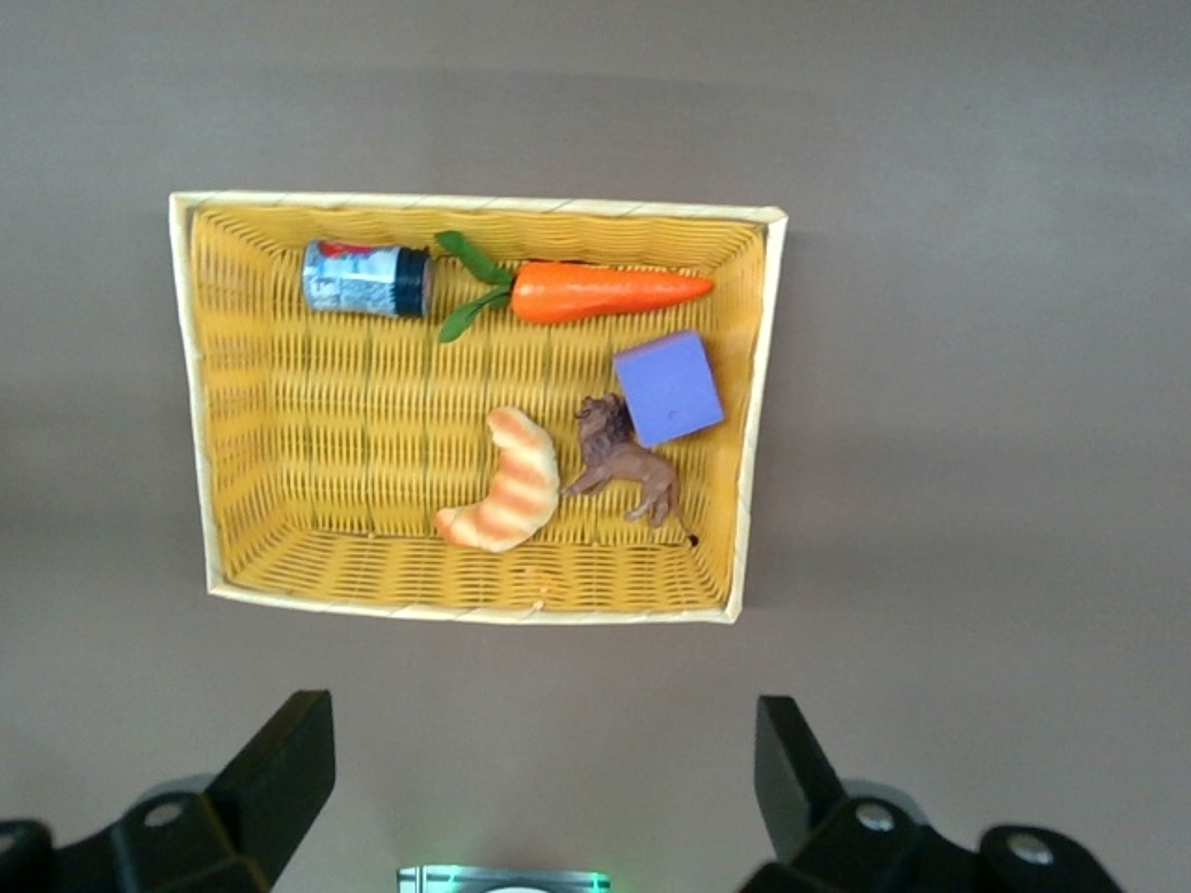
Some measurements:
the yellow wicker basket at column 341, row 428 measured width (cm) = 38
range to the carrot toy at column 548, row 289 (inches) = 19
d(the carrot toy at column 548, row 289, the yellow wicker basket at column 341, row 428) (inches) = 8
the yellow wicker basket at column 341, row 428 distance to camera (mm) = 544
